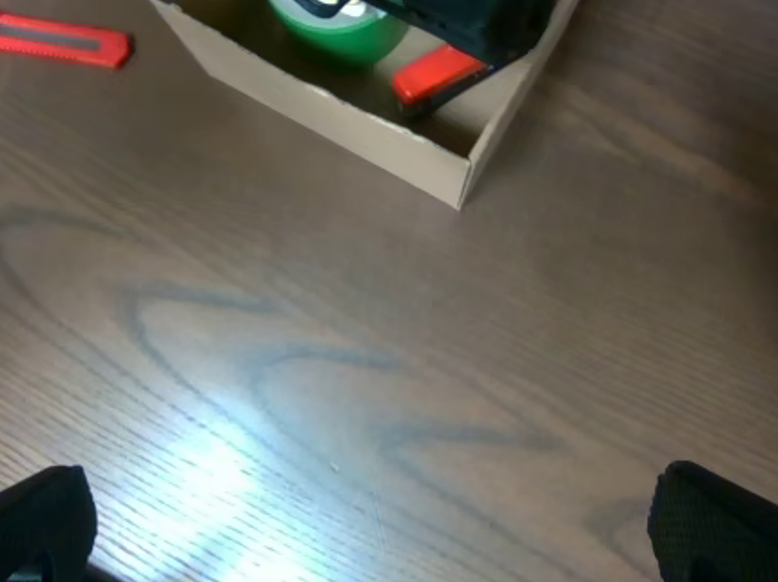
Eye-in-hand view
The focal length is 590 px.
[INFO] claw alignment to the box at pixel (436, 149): right 3.0 cm and up 1.8 cm
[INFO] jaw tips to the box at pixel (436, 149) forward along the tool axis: 20.3 cm
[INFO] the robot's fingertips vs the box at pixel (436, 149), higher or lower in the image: lower
